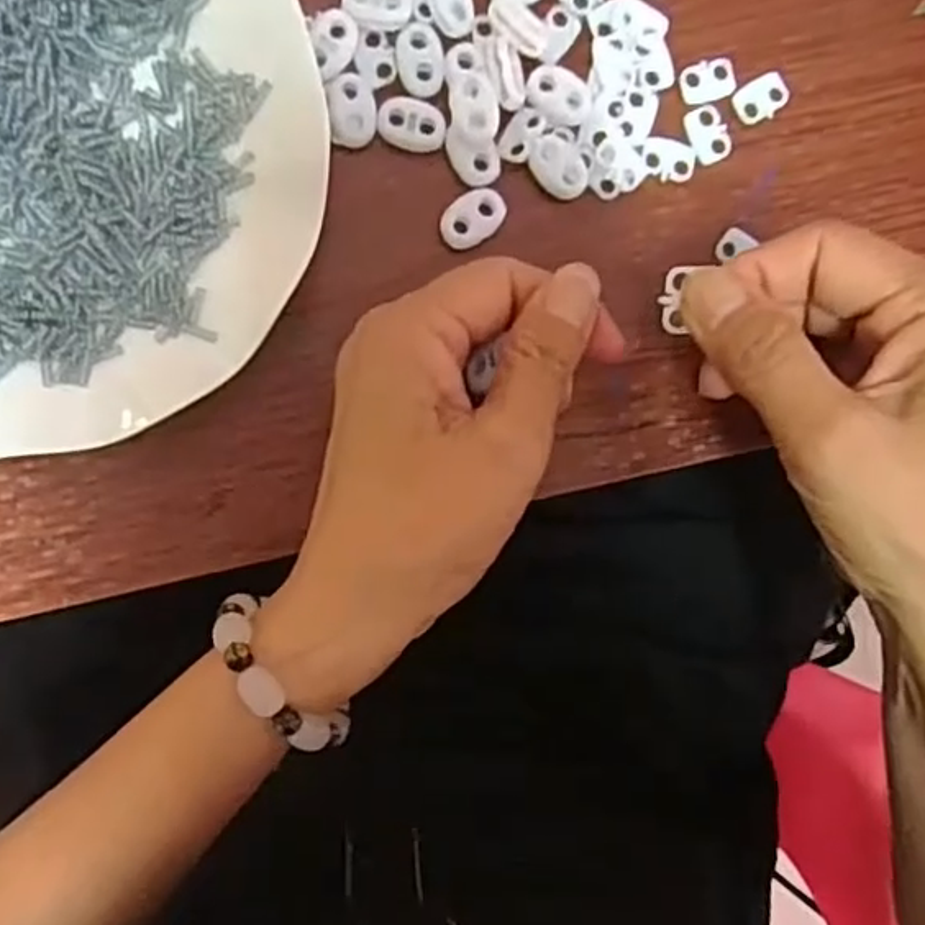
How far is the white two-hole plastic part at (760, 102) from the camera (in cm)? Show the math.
Opposite edges: (735, 114), (786, 85)
True size ≈ 2.0 cm
Size in pixels = √((786 - 735)² + (114 - 85)²) = 59 px
Focal length ≈ 940 px
Depth = focal length · true size / size in pixels = 940 · 2.0 / 59 = 31.9 cm
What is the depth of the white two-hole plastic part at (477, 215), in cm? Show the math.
Opposite edges: (441, 239), (503, 199)
True size ≈ 2.5 cm
Size in pixels = √((503 - 441)² + (239 - 199)²) = 74 px
Depth = focal length · true size / size in pixels = 940 · 2.5 / 74 = 31.8 cm
